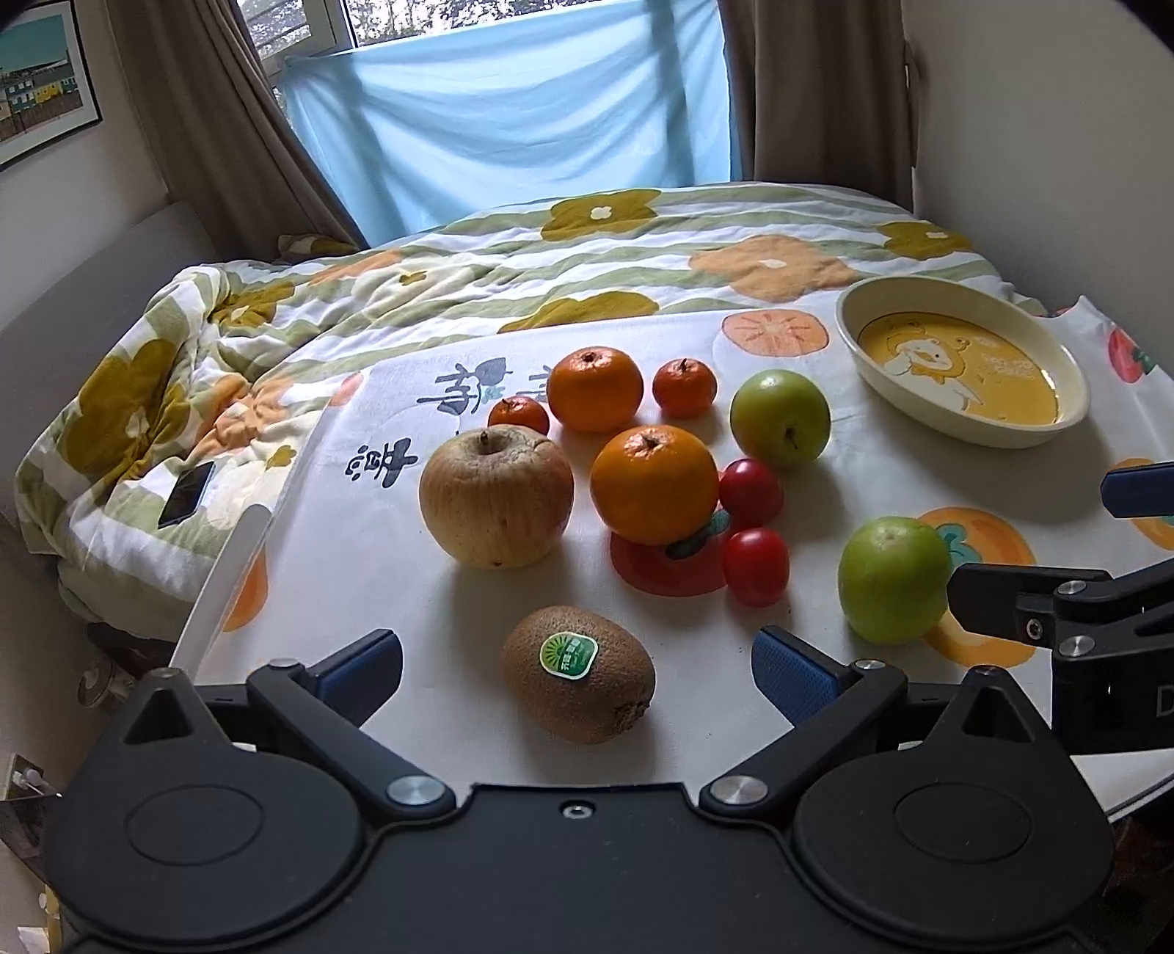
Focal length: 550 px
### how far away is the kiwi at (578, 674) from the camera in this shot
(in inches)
7.5 inches.

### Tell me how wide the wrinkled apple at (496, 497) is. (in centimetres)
About 7.2 centimetres across.

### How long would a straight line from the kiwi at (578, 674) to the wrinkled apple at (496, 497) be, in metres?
0.084 metres

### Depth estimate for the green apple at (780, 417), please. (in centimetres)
26.1 centimetres.

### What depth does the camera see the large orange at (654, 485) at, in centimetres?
The camera is 24.3 centimetres from the large orange at (654, 485).

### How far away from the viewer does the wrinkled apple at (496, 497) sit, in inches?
About 9.1 inches from the camera.

